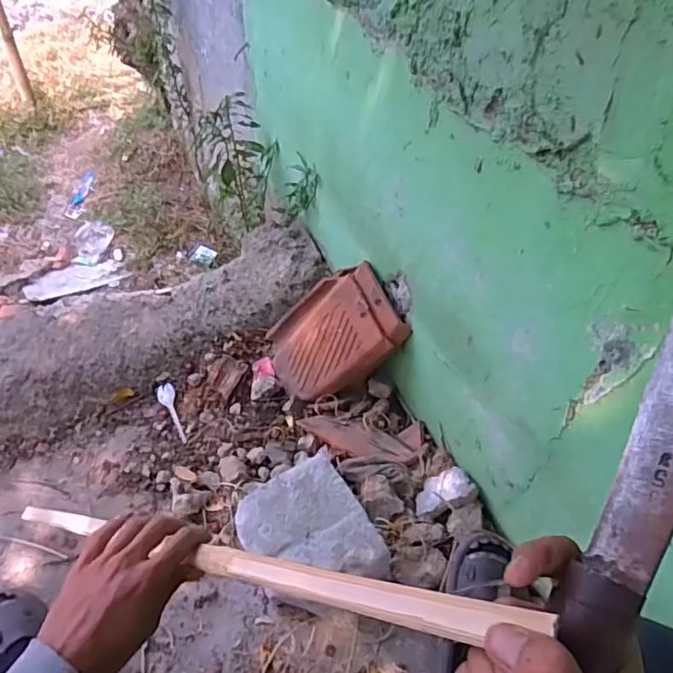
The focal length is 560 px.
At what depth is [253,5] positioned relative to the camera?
1.328m

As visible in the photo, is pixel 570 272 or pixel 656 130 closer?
pixel 656 130

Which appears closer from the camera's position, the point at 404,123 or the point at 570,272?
the point at 570,272

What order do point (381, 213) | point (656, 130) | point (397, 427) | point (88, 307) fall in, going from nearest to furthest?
point (656, 130)
point (381, 213)
point (397, 427)
point (88, 307)

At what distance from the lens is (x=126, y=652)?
1.434 feet

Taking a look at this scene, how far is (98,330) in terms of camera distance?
4.115ft

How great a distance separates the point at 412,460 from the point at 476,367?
0.267 m

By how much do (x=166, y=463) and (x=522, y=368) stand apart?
717 millimetres

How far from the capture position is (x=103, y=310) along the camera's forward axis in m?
1.305

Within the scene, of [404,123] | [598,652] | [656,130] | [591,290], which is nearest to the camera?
[598,652]

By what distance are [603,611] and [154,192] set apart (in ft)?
8.430

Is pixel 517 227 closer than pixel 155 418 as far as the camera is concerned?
Yes

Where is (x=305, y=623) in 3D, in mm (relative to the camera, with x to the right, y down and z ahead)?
(-51, 468, 915)

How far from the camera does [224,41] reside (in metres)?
1.657

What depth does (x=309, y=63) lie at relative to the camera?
115.2 cm

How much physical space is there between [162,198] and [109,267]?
0.456m

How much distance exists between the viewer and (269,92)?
140.0 centimetres

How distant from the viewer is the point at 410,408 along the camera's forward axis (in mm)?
1154

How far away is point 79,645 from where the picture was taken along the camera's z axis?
0.411 meters

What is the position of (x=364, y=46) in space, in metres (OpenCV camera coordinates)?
(0.046, -0.479, 0.924)

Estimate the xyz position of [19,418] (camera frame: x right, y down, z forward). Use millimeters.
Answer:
(-647, 168, 1142)

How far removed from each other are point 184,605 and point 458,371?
1.996ft

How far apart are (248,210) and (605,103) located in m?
1.149
